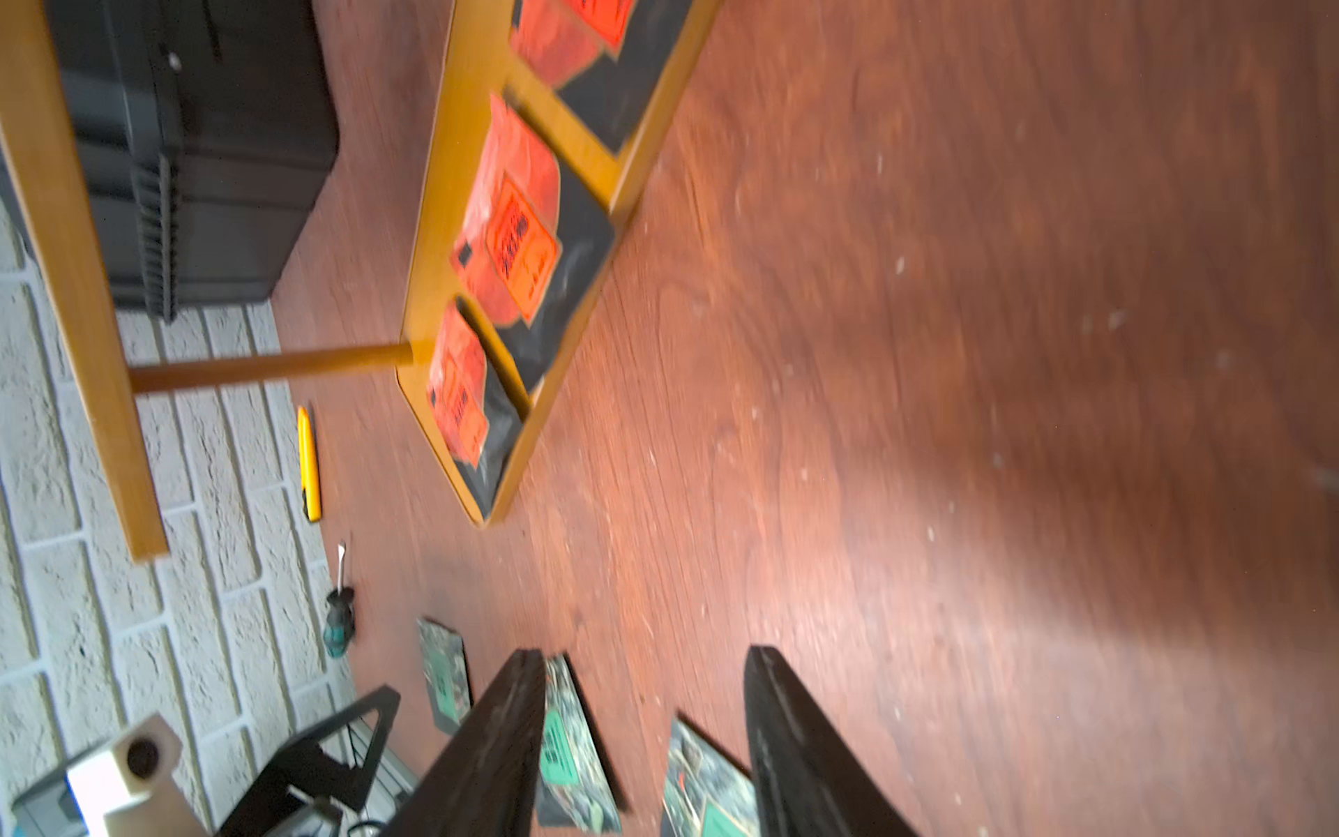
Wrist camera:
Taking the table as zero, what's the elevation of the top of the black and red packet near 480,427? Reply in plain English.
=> Measured up from the table, the highest point of the black and red packet near 480,427 is at 18 mm.
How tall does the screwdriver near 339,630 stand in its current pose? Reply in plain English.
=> The screwdriver near 339,630 stands 23 mm high.
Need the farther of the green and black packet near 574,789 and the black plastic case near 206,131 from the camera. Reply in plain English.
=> Of the green and black packet near 574,789 and the black plastic case near 206,131, the more distant from the viewpoint is the black plastic case.
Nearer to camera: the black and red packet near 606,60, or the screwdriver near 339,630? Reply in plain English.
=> In this photo, of the black and red packet near 606,60 and the screwdriver near 339,630, the one closer to the camera is the black and red packet.
